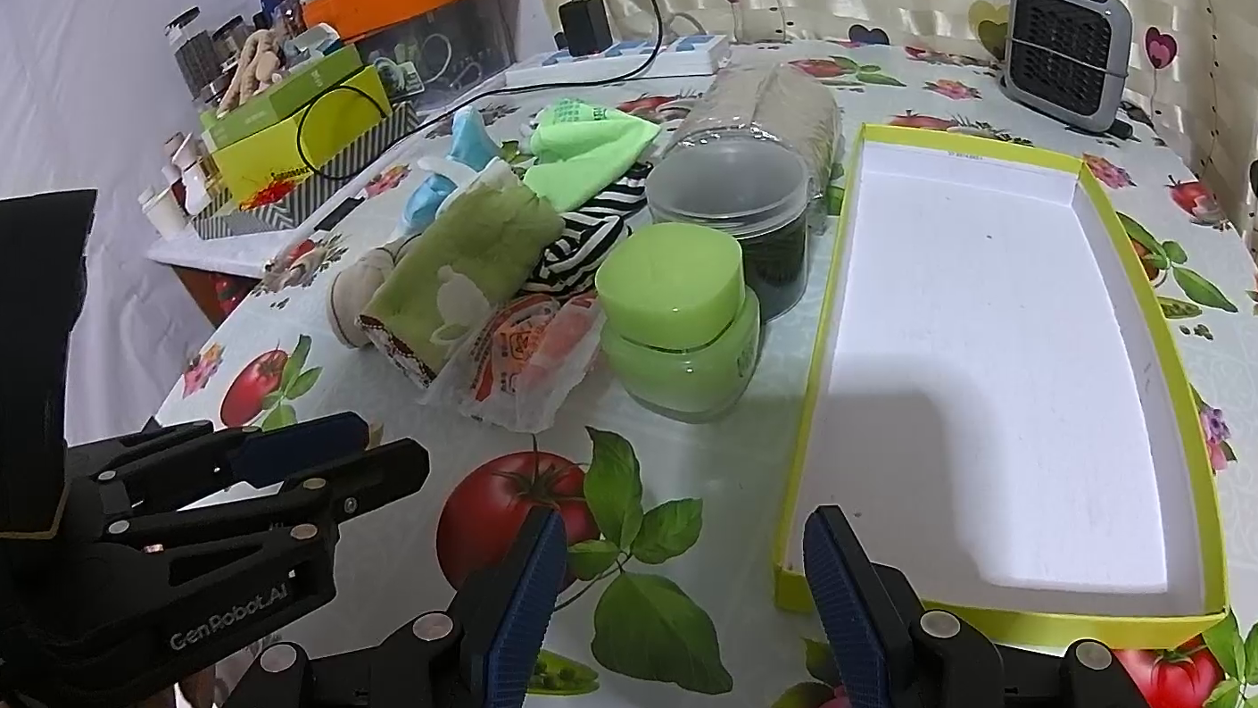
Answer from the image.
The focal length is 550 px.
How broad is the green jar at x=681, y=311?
around 0.056 m

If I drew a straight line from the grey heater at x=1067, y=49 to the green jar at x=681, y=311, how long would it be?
around 0.439 m

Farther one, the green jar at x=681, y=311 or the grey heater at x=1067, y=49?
the grey heater

